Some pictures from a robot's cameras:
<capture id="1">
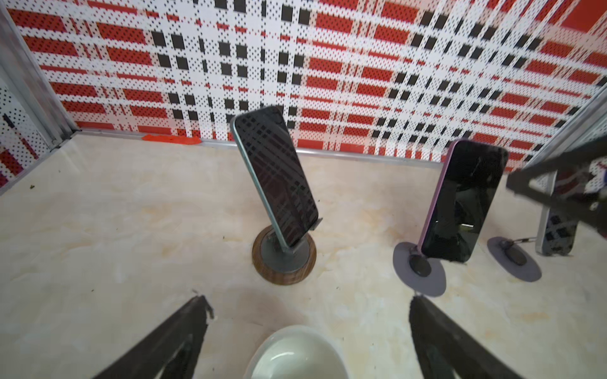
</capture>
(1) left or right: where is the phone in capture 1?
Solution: right
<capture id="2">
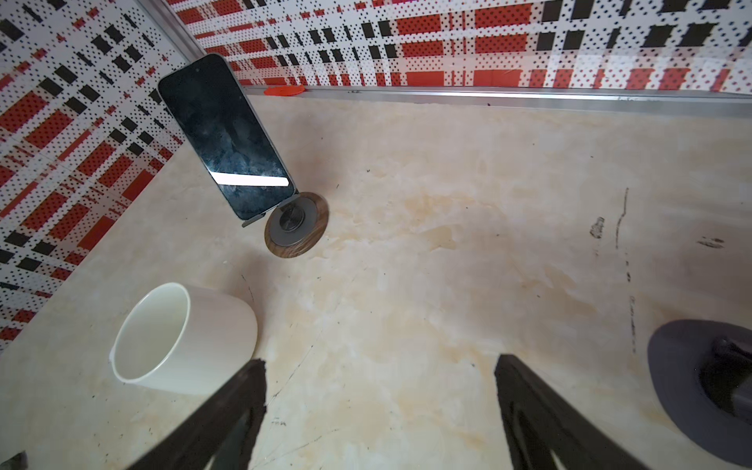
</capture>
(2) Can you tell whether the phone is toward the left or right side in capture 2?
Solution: left
